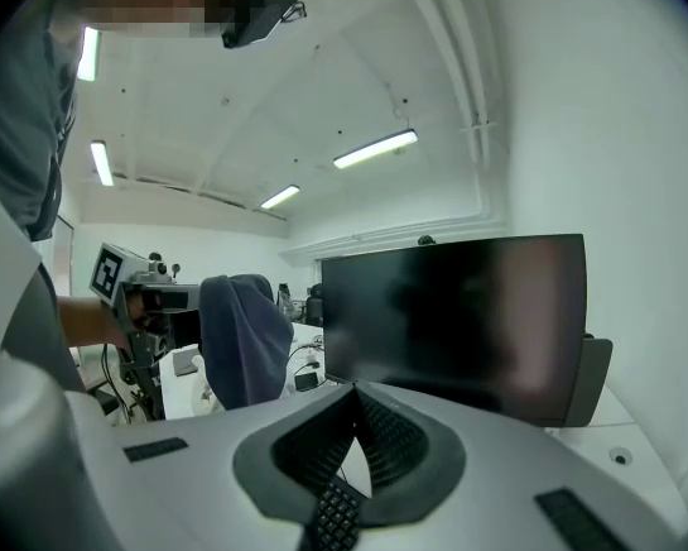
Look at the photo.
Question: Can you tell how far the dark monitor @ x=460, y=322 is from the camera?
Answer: Roughly 0.329 meters.

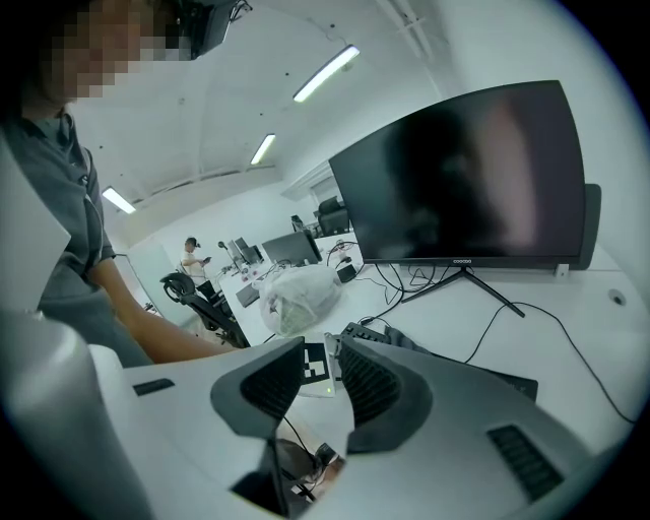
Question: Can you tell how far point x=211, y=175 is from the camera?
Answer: Roughly 3.551 meters.

